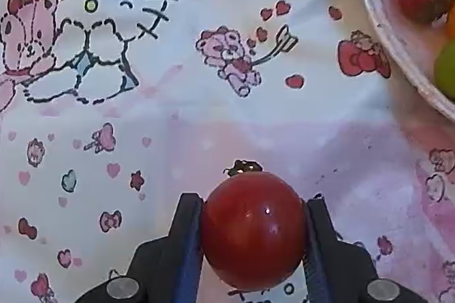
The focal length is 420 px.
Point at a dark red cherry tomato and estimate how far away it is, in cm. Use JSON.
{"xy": [253, 215], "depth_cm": 10.4}
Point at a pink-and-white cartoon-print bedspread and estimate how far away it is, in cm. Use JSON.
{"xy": [120, 6], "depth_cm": 20.9}
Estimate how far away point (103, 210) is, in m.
0.155
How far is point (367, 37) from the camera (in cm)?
20.4
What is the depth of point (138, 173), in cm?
16.1
